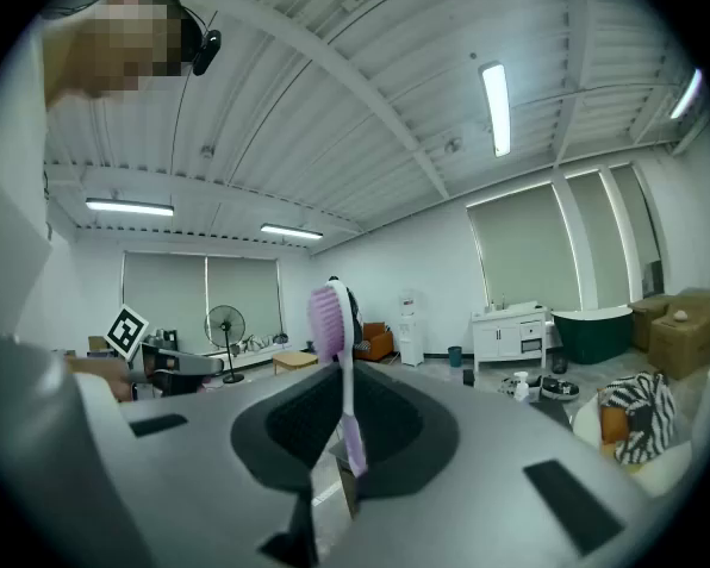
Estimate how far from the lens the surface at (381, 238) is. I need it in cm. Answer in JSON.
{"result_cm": 361.1}

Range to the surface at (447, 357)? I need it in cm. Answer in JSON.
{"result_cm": 278.4}

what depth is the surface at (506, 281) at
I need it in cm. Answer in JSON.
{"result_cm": 227.3}

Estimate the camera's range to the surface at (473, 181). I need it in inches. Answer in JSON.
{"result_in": 88.3}

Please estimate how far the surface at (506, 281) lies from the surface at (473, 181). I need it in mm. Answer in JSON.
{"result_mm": 1605}

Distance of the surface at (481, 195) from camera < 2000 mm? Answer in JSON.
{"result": false}

